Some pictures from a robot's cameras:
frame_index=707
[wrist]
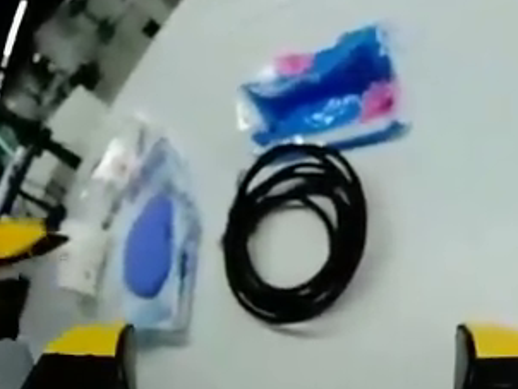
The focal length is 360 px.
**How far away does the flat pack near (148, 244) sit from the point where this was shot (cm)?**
approximately 33.7 centimeters

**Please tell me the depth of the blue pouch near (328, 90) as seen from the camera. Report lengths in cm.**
approximately 24.9 centimeters

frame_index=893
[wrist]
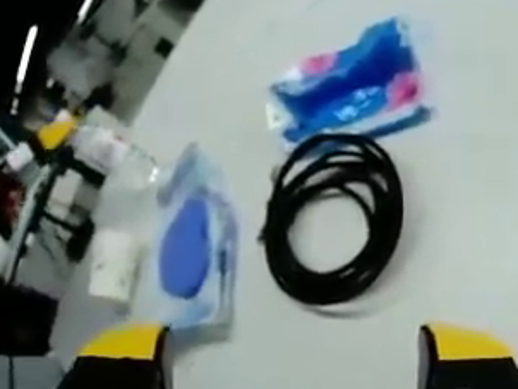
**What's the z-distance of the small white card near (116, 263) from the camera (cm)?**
approximately 39.9 centimeters

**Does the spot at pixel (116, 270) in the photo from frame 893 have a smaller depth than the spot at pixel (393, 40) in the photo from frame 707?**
no

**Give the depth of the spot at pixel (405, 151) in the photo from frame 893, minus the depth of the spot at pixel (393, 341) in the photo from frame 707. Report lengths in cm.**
6.2 centimeters

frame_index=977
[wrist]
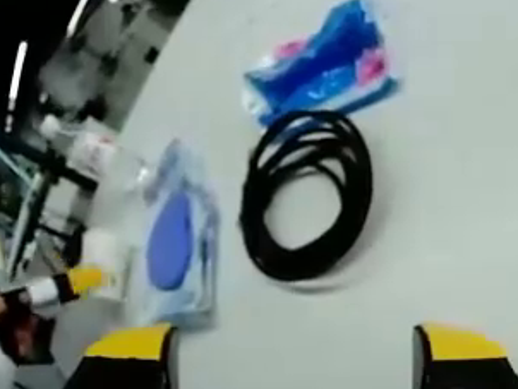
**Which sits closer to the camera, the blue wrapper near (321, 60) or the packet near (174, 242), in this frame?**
the blue wrapper

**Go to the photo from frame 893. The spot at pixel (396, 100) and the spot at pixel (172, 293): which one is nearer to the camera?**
the spot at pixel (396, 100)

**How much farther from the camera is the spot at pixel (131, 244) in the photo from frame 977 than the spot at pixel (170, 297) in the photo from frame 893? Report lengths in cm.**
13.1 centimeters

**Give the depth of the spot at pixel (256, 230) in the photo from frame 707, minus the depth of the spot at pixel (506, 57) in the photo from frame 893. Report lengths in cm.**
7.8 centimeters

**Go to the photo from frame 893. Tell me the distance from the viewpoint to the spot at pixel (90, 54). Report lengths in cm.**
approximately 421.5 centimeters

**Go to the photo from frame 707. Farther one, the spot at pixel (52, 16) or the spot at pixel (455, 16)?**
the spot at pixel (52, 16)

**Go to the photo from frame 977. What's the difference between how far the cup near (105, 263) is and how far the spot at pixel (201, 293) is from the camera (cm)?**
approximately 13.0 centimeters

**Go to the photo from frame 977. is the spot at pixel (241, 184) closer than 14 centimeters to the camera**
no

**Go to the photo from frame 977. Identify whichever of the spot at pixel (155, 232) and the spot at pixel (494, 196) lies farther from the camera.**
the spot at pixel (155, 232)

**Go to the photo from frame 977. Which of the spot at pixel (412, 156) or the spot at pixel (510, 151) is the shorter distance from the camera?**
the spot at pixel (510, 151)

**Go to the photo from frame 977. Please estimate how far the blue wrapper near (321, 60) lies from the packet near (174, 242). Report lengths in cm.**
approximately 21.0 centimeters

